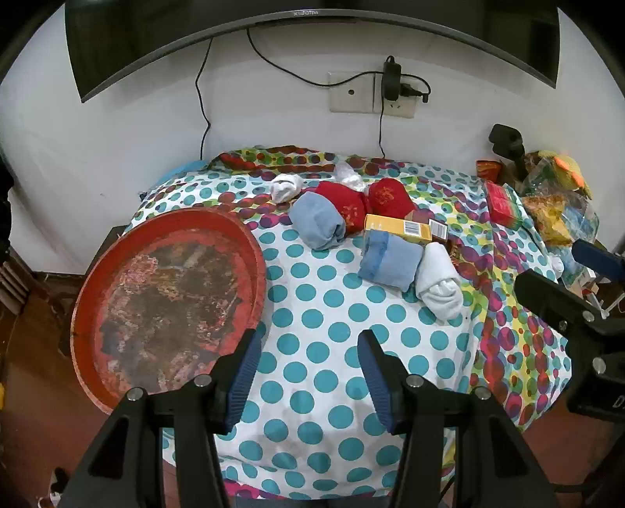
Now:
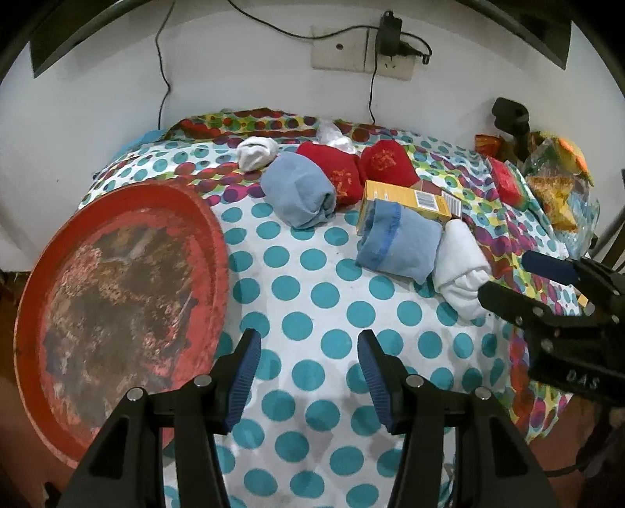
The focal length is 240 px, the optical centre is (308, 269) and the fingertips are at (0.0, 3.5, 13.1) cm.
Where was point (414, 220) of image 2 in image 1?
[399, 245]
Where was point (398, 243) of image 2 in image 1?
[386, 261]
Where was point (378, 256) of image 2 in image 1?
[372, 271]
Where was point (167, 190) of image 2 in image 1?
[214, 215]
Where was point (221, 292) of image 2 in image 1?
[260, 293]
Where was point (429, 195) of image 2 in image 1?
[416, 224]
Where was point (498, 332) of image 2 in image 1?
[470, 331]
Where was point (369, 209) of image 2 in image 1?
[367, 236]
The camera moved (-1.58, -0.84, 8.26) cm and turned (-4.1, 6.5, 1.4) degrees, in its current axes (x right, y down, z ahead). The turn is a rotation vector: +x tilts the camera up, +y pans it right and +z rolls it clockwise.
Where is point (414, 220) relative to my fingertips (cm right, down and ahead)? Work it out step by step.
In image 1: (399, 245)
Lens distortion: small
With the camera's turn undone = (399, 245) rotated by (4.1, -6.5, -1.4) degrees = (369, 227)
Parallax in x = 369 − 414 = -45 px
Pixels from centre = 369 − 308 = 61 px
Depth = (focal length × move right − pixels from centre × move ahead) / parallax = (240 × (-1.58) − 61 × 8.26) / (-45) = (-379.2 − 503.86) / (-45) = -883.06 / (-45) = 19.6 cm
Right of the camera ≈ 9.4 cm
Down from the camera ≈ -4.3 cm
Offset = (right, down, depth) − fingertips = (9.4, -4.3, 19.6) − (0.0, 3.5, 13.1) = (9.4, -7.8, 6.5) cm
Between the fingers? no
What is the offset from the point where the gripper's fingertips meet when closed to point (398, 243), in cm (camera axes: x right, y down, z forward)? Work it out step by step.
In image 1: (386, 261)
Lens distortion: small
With the camera's turn undone = (386, 261) rotated by (4.1, -6.5, -1.4) degrees = (357, 243)
Parallax in x = 357 − 398 = -41 px
Pixels from centre = 357 − 308 = 49 px
Depth = (focal length × move right − pixels from centre × move ahead) / parallax = (240 × (-1.58) − 49 × 8.26) / (-41) = (-379.2 − 404.74) / (-41) = -783.94 / (-41) = 19.1 cm
Right of the camera ≈ 7.6 cm
Down from the camera ≈ -2.2 cm
Offset = (right, down, depth) − fingertips = (7.6, -2.2, 19.1) − (0.0, 3.5, 13.1) = (7.6, -5.7, 6.0) cm
Between the fingers? no
